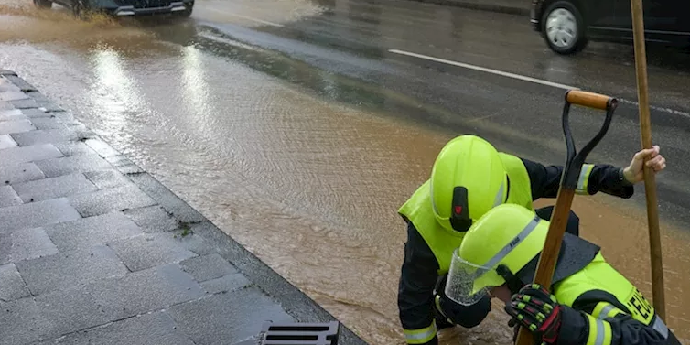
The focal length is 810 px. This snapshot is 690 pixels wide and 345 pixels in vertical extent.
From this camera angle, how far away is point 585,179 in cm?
332

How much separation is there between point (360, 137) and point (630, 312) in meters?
5.23

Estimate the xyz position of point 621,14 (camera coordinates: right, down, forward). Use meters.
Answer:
(3.51, -2.01, 10.16)

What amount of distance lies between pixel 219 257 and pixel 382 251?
1.02m

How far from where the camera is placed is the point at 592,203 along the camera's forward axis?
5705mm

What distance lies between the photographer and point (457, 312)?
2609mm

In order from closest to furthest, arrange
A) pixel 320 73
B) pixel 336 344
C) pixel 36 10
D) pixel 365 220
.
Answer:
pixel 336 344 → pixel 365 220 → pixel 320 73 → pixel 36 10

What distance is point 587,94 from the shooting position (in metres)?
2.70

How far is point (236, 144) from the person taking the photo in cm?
740

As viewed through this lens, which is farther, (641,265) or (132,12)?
(132,12)

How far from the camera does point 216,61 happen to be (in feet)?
36.2

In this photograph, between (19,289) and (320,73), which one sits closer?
(19,289)

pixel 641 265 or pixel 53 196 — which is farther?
pixel 53 196

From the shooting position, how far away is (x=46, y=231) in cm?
532

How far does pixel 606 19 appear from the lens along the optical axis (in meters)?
10.3

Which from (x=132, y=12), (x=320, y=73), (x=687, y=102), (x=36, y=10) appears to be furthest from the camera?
(x=36, y=10)

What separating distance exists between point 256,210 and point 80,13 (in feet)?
32.0

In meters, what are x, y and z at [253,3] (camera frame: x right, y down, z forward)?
(-1.91, -3.55, 17.31)

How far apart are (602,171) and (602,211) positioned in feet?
7.92

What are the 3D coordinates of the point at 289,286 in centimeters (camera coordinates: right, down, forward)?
(-30, 63, 453)

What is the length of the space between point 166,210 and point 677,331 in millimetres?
3374

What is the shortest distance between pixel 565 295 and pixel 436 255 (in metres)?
0.94

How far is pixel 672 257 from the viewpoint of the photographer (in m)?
4.85
